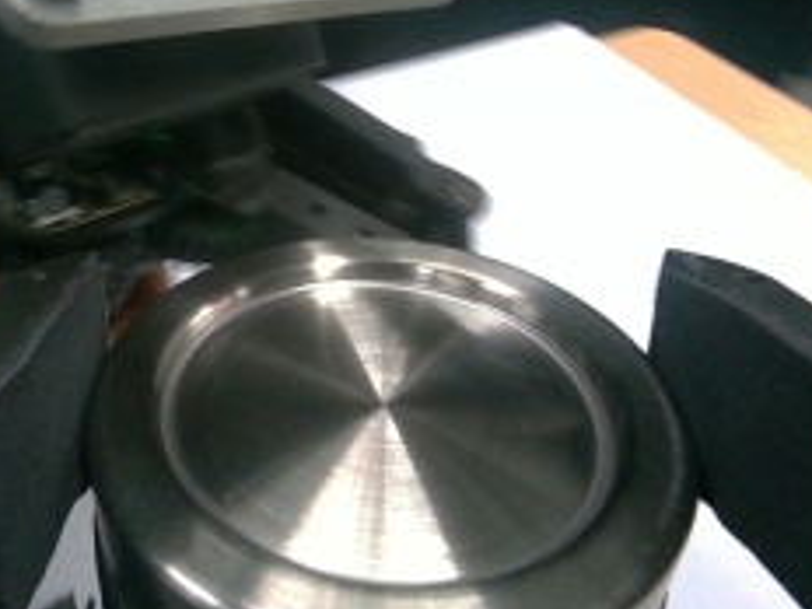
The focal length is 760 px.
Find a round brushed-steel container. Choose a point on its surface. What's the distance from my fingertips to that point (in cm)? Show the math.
Where the fingertips would meet: at (369, 313), depth ≈ 11.2 cm
Round brushed-steel container: at (390, 474), depth ≈ 7.9 cm
Forward = object depth − fingertip depth = 7.9 − 11.2 = -3.3 cm
Right of the fingertips ≈ -0.1 cm
Down from the fingertips ≈ 1.4 cm
Distance = √(forward² + right² + down²) = √((-3.3)² + (-0.1)² + 1.4²) = 3.6 cm
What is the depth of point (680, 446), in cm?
8.1
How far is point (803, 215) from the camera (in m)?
0.423
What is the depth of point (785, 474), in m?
0.075
